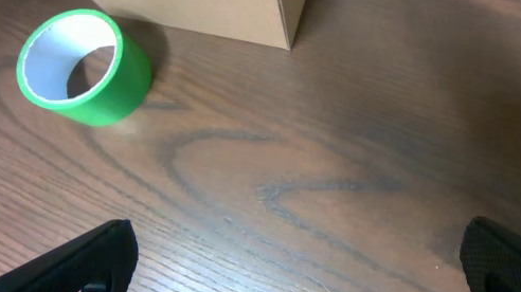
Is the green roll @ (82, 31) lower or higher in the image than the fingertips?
higher
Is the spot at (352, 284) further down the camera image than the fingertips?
yes
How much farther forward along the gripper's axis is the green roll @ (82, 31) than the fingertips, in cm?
23.4 centimetres
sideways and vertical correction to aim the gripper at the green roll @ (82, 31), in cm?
19.2 centimetres to the left, 1.7 centimetres up
